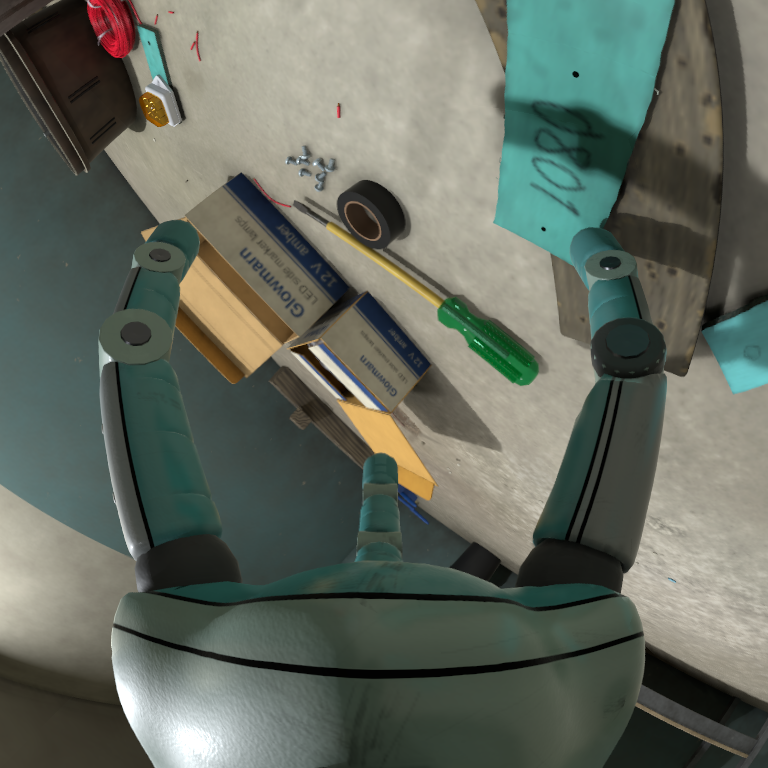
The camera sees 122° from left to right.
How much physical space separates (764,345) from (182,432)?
224 millimetres

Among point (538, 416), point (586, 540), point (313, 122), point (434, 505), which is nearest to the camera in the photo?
point (586, 540)

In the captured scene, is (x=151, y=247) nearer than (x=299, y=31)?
Yes

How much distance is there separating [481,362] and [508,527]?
2.323ft

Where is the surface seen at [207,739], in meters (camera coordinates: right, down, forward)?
(-0.018, 0.036, 0.021)

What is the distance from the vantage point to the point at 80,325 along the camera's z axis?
2.935 feet

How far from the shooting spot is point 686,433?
193 mm

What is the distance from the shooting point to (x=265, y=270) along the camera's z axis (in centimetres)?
36.7

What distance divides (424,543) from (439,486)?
1.278 meters

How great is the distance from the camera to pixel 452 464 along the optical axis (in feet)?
2.427

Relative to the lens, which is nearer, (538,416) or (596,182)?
(596,182)

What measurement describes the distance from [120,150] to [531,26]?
1.034 m

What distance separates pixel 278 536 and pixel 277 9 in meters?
2.060

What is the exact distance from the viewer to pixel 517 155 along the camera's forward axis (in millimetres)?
110

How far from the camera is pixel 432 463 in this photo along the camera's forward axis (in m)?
0.874

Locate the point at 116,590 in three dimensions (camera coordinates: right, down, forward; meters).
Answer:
(-1.291, 0.996, 1.206)

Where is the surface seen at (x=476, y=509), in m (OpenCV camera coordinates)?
(0.265, 0.359, 0.971)

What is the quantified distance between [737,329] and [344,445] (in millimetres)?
1404

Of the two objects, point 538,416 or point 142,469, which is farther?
point 538,416

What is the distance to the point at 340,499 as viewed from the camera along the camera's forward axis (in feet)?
6.716

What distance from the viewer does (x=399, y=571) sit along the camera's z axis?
32 mm

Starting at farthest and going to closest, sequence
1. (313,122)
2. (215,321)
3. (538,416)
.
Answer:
(215,321)
(538,416)
(313,122)

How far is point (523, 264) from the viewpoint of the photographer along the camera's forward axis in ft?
0.673
